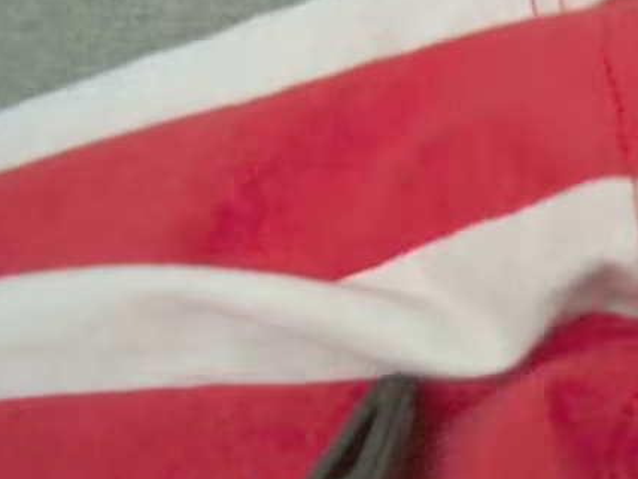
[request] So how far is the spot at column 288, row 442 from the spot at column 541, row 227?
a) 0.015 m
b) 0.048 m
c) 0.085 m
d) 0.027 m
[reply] b
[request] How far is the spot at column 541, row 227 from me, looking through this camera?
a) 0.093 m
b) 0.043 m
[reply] a
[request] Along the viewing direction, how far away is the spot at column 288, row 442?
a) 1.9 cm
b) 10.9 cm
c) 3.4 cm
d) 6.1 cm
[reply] b
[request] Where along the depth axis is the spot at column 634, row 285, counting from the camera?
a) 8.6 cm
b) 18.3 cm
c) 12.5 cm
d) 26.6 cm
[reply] a
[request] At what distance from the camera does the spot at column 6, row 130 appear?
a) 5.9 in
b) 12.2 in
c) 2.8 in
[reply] a
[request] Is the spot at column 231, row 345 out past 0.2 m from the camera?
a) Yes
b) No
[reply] b
